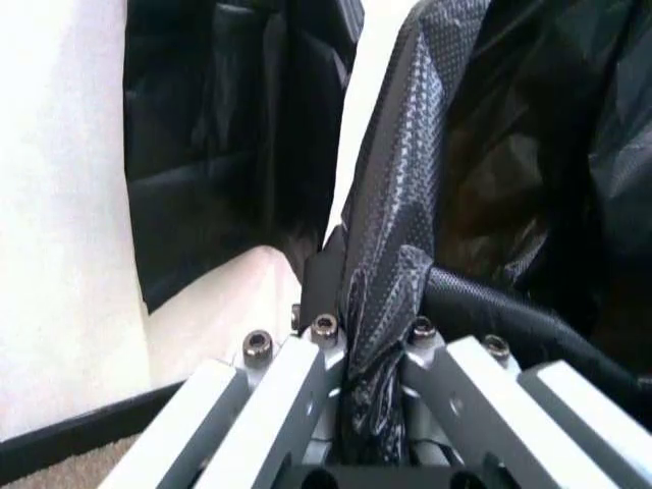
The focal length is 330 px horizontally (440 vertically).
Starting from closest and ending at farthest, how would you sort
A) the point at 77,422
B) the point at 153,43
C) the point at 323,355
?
the point at 323,355
the point at 153,43
the point at 77,422

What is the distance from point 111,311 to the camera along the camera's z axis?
418mm

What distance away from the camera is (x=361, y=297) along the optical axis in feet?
0.308

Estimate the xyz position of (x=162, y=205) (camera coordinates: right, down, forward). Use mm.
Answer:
(-173, -32, 349)

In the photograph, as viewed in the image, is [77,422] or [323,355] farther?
[77,422]

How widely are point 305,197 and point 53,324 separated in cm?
31.9

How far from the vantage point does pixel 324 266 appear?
123 mm

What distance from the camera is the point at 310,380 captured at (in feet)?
0.260

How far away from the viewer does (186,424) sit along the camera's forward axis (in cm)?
6.9

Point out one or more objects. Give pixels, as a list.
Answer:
- bag (391,235)

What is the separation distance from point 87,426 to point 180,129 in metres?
0.342

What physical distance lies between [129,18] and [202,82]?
8.5 cm

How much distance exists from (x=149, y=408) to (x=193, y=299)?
14.4 cm

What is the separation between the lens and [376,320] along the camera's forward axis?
0.092 meters

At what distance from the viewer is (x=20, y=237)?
0.325 m

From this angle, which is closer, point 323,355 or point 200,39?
point 323,355

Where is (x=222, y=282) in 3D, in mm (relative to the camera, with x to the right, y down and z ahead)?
(-153, 42, 495)

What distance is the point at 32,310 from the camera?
0.361m
